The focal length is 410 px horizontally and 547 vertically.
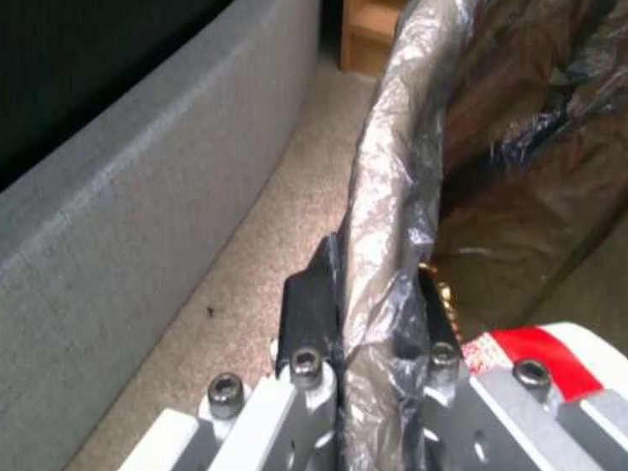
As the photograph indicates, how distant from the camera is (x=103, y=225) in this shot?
14.33 inches

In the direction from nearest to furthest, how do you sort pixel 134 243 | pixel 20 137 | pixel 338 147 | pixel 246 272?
pixel 20 137, pixel 134 243, pixel 246 272, pixel 338 147

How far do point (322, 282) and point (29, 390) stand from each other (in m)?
0.336

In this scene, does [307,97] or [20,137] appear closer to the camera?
[20,137]

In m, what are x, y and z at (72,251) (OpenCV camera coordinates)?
(-0.200, 0.010, 0.340)

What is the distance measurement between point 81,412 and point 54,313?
0.102 metres

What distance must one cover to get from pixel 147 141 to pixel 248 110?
0.173 metres

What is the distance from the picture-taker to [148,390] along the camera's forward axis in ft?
1.498

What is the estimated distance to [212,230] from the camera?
1.744 feet

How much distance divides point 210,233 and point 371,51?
449 mm

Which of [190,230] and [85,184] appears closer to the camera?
[85,184]

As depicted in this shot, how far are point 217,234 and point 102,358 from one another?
185 mm

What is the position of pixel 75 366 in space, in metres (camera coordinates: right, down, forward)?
(-0.221, 0.091, 0.378)

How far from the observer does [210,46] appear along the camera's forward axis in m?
0.463

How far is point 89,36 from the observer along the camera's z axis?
32.8 cm

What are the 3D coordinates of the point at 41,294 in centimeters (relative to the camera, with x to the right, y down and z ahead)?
(-21.7, 3.5, 32.4)

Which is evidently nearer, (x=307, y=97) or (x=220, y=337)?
(x=220, y=337)

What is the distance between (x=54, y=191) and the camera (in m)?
0.325

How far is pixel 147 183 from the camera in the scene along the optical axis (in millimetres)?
399

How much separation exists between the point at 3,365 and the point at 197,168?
229 mm

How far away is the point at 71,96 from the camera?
33.9 centimetres

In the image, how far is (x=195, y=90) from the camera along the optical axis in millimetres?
432

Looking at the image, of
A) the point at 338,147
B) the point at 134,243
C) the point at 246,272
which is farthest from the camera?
the point at 338,147
